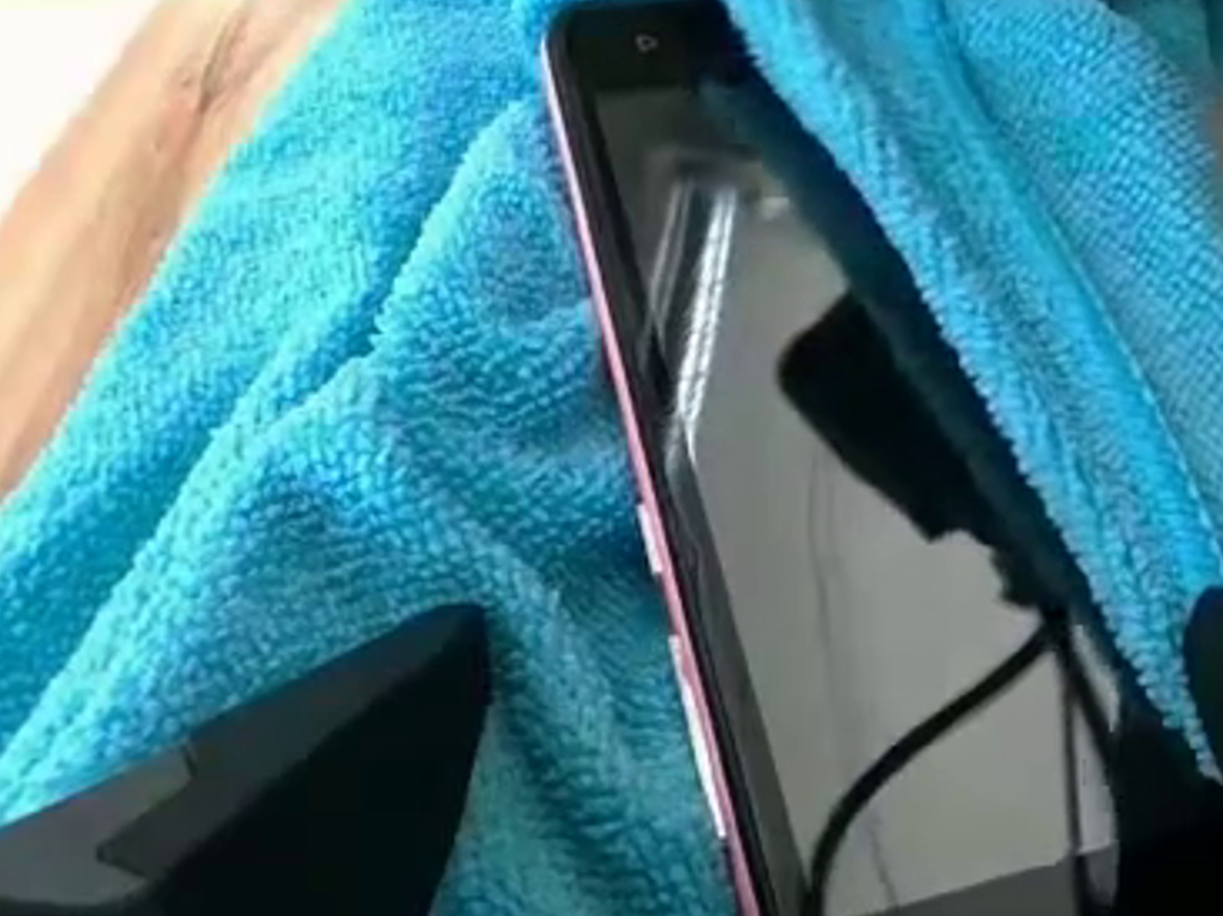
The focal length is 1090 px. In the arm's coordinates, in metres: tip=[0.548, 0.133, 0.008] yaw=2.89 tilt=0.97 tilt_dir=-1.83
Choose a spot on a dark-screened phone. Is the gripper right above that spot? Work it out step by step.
Dark-screened phone: pixel (903, 620)
Going straight down, the gripper lands at: (844, 651)
Offset right in the image ~ 0.005 m
Offset up in the image ~ 0.000 m
Image right, in the arm's axes = (cos(yaw), sin(yaw)) = (cos(2.89), sin(2.89)) = (-0.969, 0.249)
Image up, in the arm's axes = (-sin(yaw), cos(yaw)) = (-0.249, -0.969)
Move = offset right * image right + offset up * image up = 0.005 * (-0.969, 0.249) + 0.000 * (-0.249, -0.969) = (-0.005, 0.001) m
Goal = tip + move = (0.548, 0.133) + (-0.005, 0.001) = (0.543, 0.134) m
Length of the move = sqrt((-0.005)**2 + 0.001**2) = 0.005 m
Lined up (within 0.02 m)? 0.005 < 0.02, so yes
